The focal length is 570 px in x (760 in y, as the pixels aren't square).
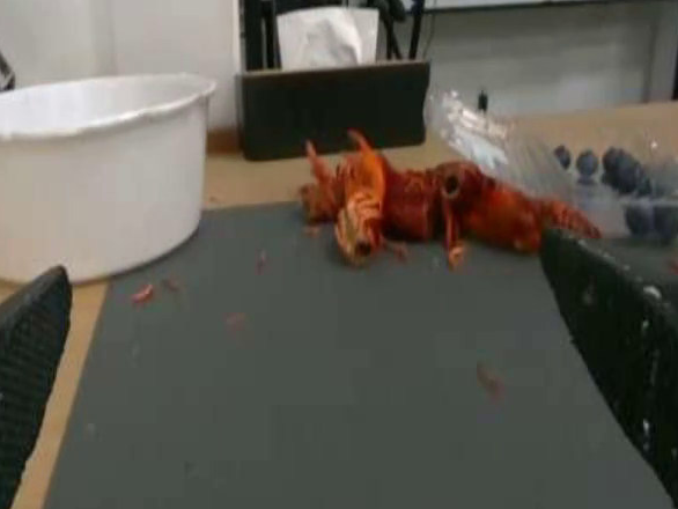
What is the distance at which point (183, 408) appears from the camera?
0.27 m

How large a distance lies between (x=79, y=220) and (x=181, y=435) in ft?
0.54

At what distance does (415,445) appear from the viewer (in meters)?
0.26

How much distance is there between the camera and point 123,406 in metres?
0.27

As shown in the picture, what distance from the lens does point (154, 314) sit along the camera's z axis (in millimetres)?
348

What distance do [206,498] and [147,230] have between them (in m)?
0.21

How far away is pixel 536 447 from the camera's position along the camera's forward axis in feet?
0.85

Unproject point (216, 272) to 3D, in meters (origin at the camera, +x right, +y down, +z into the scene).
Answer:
(-0.089, 0.010, 0.400)

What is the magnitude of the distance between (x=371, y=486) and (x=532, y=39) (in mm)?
3060

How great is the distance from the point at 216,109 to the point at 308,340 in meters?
0.43

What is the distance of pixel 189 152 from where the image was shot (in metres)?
0.41

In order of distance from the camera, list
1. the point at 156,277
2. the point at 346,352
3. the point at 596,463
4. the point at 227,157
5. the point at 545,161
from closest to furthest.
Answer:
the point at 596,463
the point at 346,352
the point at 156,277
the point at 545,161
the point at 227,157

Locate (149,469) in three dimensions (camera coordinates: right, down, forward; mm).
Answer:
(-82, 70, 238)

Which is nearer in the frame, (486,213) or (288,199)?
(486,213)

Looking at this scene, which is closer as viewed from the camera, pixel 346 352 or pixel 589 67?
pixel 346 352

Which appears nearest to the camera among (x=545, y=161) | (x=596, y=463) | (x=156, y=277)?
(x=596, y=463)

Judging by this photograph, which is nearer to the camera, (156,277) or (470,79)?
(156,277)

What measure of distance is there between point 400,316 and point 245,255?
0.13 meters

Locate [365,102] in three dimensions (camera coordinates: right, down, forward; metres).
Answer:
(0.028, -0.134, 0.662)

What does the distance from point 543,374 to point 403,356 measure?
2.72 inches

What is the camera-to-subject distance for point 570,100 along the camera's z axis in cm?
315.8

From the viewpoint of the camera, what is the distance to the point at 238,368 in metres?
0.30

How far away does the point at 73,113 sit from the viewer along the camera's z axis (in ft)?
1.65
